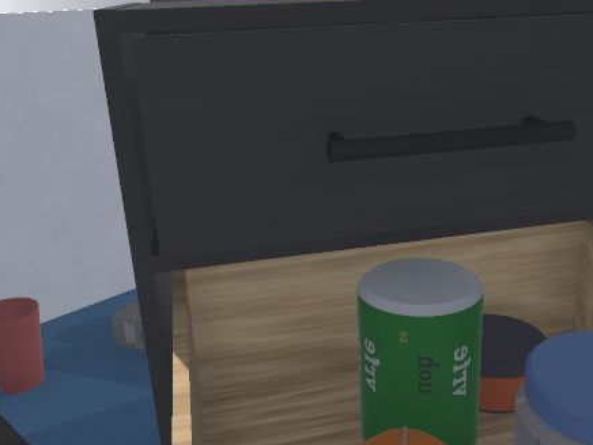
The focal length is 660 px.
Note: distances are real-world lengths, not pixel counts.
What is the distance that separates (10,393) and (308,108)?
1.927 feet

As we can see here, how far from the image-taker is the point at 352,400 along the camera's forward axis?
0.459 metres

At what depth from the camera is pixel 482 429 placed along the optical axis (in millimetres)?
418

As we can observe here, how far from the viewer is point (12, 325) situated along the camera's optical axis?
738 mm

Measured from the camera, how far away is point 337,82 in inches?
14.15

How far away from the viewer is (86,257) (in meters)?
1.146

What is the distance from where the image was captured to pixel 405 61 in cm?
36.2

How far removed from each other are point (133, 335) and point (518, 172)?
58.8 centimetres

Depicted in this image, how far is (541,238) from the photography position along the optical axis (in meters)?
0.499

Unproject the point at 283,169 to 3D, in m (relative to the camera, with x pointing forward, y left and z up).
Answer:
(0.370, 0.007, 0.030)

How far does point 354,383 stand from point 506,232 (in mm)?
162

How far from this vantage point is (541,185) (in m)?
0.401

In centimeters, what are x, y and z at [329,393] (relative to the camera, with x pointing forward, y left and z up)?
(46.9, -2.4, -12.3)

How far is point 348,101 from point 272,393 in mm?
225

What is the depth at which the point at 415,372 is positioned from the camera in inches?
14.21

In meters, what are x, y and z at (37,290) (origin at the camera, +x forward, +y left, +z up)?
(1.116, 0.425, -0.112)
